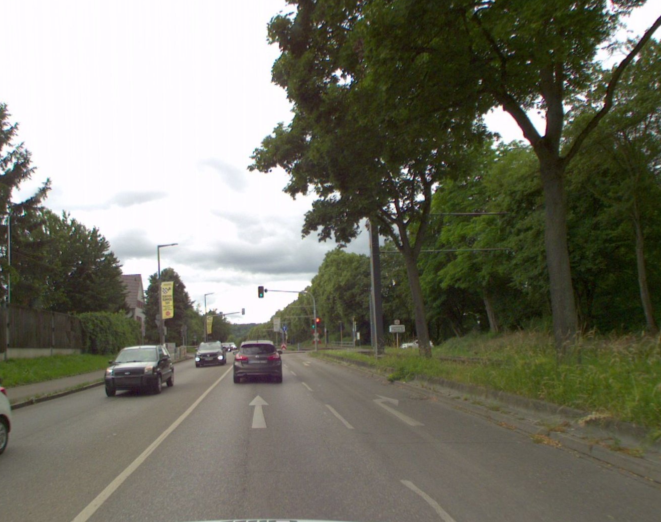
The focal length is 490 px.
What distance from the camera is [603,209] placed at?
27.1 m

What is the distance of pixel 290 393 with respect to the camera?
13370 millimetres

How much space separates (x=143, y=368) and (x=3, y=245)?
15159mm

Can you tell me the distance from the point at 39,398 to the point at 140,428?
7333 mm

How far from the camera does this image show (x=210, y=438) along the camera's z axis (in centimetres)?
703

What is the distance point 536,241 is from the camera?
95.8 feet

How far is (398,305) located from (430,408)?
183 ft

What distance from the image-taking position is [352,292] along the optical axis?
70538 mm

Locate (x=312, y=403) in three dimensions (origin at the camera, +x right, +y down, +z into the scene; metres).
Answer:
(-0.47, 3.26, 11.03)

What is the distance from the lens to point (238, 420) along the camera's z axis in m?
8.49

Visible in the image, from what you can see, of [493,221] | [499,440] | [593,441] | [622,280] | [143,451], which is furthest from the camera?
[493,221]

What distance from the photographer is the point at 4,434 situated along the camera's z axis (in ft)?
20.9

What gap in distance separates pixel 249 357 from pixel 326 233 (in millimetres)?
5969

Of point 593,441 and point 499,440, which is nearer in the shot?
point 593,441

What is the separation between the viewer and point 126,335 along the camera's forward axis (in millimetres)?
37141

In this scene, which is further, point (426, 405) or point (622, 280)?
point (622, 280)

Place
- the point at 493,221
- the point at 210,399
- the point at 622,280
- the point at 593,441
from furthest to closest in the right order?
the point at 493,221 → the point at 622,280 → the point at 210,399 → the point at 593,441

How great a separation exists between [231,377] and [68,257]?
956 inches

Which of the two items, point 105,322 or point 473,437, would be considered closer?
point 473,437

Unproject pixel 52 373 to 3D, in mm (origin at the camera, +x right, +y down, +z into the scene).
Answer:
(-12270, 4788, 19297)

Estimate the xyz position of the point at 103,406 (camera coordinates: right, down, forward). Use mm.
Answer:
(-5806, 3601, 11265)

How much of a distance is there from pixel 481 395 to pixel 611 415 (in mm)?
4072

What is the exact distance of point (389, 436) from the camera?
24.0ft
